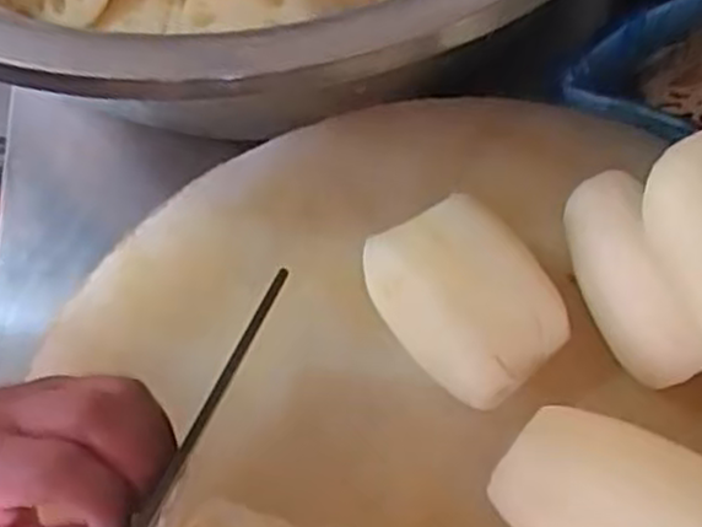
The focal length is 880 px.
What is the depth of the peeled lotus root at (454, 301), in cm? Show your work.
Opposite edges: (392, 226), (522, 385)
Actual span ~ 9.8 cm
Span in pixels = sqrt((522 - 392)**2 + (385 - 226)**2) = 205 px
Depth = focal length * actual span / span in pixels = 880 * 9.8 / 205 = 42.1 cm
